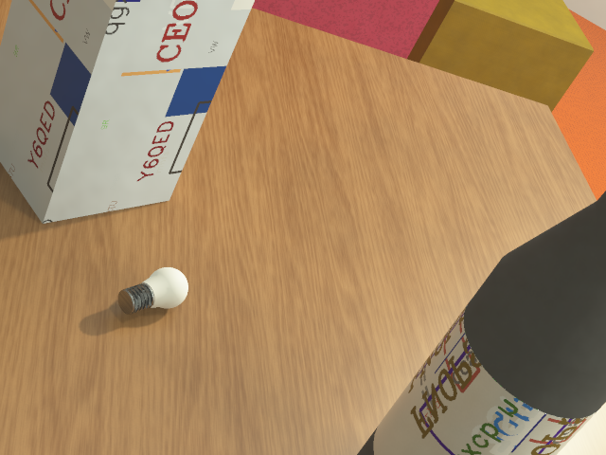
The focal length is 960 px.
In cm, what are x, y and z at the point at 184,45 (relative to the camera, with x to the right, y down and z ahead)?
(-5.3, -8.2, 43.2)

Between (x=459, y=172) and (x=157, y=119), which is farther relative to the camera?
(x=459, y=172)

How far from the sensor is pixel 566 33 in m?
2.238

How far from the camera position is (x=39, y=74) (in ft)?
1.443

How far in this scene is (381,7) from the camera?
1.089m

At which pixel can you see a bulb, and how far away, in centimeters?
(155, 292), 43.8 centimeters

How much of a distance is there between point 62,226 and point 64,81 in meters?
0.077

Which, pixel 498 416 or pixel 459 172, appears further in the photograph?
pixel 459 172

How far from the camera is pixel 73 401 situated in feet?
1.294

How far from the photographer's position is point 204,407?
1.376 feet

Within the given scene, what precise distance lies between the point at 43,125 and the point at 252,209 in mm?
135

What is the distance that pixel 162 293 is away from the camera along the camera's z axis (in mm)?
439

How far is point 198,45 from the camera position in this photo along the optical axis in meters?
0.437

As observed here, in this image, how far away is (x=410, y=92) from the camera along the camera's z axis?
28.43 inches

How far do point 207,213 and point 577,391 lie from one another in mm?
254

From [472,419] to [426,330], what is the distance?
183 millimetres

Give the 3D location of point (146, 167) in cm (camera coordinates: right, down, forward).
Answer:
(-7.8, -3.0, 47.9)
